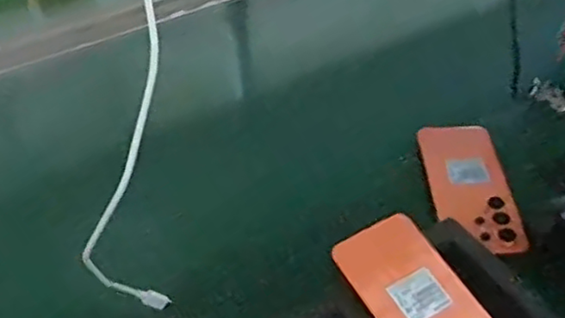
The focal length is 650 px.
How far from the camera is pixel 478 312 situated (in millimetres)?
493

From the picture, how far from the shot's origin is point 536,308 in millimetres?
535

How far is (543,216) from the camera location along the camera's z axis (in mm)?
587

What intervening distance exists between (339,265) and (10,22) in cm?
80.0

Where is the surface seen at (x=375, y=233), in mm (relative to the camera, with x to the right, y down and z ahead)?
(75, 60, 526)

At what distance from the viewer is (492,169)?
0.66m

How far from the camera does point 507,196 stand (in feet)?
2.06

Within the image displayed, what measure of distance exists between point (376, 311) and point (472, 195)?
0.20 m

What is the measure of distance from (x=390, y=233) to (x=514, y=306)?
0.400 ft

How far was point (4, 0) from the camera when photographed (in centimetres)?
104.7

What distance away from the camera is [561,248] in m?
0.56

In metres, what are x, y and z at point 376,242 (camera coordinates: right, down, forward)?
(0.076, 0.067, 0.523)

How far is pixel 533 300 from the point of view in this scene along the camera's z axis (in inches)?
21.09

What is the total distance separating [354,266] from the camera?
509mm

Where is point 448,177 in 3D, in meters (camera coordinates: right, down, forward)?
(0.166, 0.018, 0.653)
